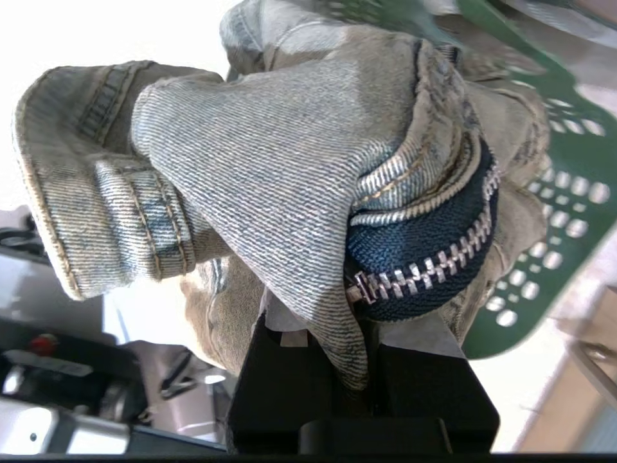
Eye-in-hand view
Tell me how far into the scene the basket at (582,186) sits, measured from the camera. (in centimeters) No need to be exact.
around 43 centimeters
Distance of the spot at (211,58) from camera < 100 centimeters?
yes
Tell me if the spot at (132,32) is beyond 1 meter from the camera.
no
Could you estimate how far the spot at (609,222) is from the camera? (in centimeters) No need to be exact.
around 40 centimeters
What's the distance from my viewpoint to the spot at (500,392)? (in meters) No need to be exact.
around 0.82 meters
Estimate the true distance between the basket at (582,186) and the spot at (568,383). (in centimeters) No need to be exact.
around 51 centimeters
